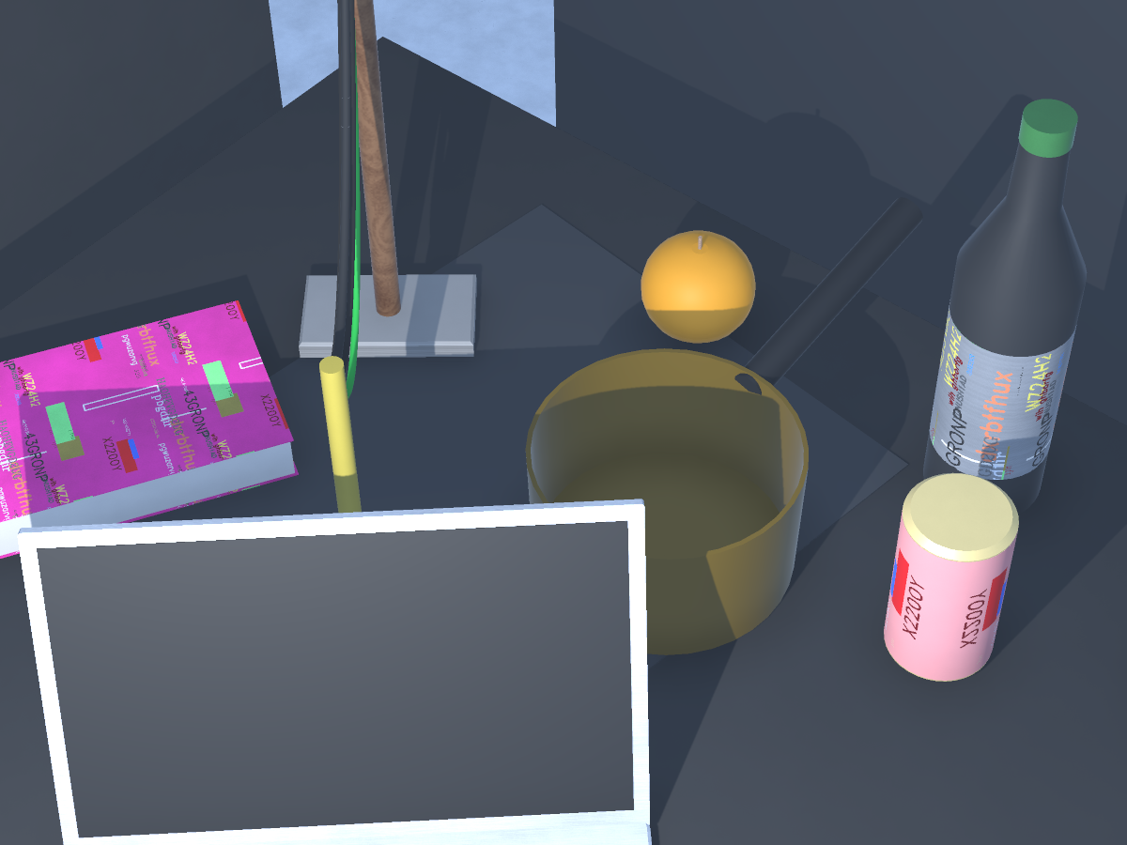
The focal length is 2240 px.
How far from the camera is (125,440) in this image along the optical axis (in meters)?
1.439

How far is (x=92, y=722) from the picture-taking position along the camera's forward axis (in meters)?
1.225

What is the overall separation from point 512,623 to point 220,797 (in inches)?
7.70

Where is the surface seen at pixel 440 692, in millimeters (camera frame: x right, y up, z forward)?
(-67, -148, 1226)

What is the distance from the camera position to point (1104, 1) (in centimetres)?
157.9

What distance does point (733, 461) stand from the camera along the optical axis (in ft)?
4.762

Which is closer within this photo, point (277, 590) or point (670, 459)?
point (277, 590)

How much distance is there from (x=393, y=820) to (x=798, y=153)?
82.2 cm

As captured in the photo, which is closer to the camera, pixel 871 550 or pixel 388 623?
pixel 388 623

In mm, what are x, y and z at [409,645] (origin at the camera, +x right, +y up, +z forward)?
(-84, -121, 1213)

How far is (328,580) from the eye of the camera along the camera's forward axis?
1194 millimetres

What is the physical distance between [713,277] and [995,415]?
227 mm

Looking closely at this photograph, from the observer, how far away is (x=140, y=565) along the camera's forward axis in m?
1.186

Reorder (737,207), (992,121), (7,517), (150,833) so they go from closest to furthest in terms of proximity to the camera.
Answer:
(150,833) → (7,517) → (992,121) → (737,207)

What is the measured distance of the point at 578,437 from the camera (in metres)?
1.428

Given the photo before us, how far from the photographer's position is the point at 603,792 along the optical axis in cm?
125.8

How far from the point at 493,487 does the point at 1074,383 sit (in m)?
0.600
